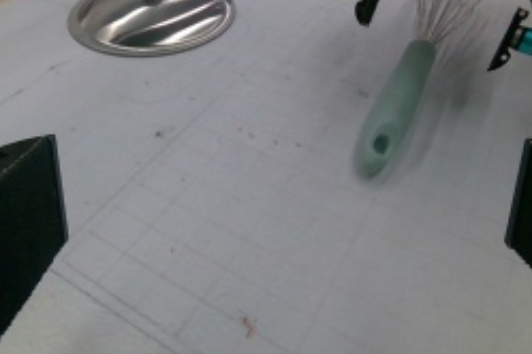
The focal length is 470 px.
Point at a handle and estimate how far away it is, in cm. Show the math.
Location: (387, 120)
Edges: (376, 98), (414, 117)
Apparent size = √((414 - 376)² + (117 - 98)²) = 42 px
True size ≈ 2.6 cm
Distance from the camera = focal length × true size / apparent size = 470 × 2.6 / 42 = 29.1 cm
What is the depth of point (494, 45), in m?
0.384
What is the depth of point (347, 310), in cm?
21.0
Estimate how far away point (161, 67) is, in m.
0.357
